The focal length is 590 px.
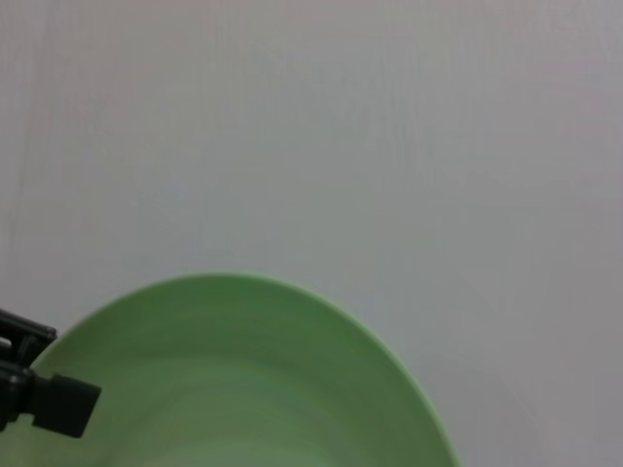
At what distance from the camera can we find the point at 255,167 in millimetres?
441

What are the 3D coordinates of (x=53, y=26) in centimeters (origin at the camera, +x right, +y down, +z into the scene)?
(-23.0, -18.1, 51.5)

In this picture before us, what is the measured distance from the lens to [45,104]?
498 millimetres

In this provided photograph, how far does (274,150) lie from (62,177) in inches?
7.06

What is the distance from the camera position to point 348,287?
1.390 ft

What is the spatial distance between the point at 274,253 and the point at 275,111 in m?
0.109

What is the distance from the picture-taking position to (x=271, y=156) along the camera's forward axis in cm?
44.2

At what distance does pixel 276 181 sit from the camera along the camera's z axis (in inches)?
17.28

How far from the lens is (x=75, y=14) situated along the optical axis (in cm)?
51.8

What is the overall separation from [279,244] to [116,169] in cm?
15.4

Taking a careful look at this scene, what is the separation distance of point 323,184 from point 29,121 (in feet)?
0.847

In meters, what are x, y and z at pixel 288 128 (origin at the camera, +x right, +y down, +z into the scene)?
(-0.022, -0.080, 0.446)

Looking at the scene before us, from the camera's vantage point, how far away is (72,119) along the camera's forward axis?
493 mm

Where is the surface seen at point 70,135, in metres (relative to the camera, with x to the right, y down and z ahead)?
(-0.204, -0.082, 0.490)

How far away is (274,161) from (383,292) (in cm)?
12.6

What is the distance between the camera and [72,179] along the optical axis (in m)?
0.482

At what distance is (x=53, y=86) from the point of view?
1.642 feet
